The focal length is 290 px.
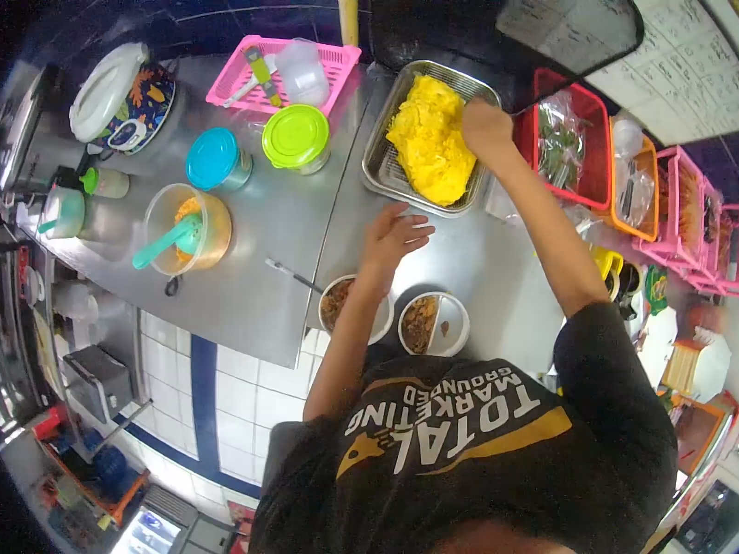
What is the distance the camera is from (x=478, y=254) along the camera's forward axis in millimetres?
566

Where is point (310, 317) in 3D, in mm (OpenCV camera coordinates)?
(-121, 81, 566)

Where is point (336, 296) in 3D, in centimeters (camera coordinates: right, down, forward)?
(-5.7, 3.3, 48.6)

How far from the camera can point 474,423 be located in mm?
261

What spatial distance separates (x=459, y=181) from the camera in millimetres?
470

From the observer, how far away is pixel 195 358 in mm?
1439

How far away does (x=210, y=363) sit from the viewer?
1437 millimetres

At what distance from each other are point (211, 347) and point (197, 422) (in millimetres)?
664

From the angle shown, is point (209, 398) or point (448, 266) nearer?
point (448, 266)

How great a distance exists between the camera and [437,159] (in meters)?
0.463

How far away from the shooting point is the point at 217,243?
1.631ft

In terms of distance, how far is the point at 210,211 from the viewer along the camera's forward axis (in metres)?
0.491

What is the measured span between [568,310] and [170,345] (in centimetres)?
190.7

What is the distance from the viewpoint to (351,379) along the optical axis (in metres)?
0.369

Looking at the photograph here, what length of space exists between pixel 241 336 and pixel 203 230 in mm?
261

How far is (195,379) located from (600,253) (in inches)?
78.97

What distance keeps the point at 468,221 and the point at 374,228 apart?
0.872ft

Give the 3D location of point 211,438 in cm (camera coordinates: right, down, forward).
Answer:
(-110.0, 107.5, 147.9)

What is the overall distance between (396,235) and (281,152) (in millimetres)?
241
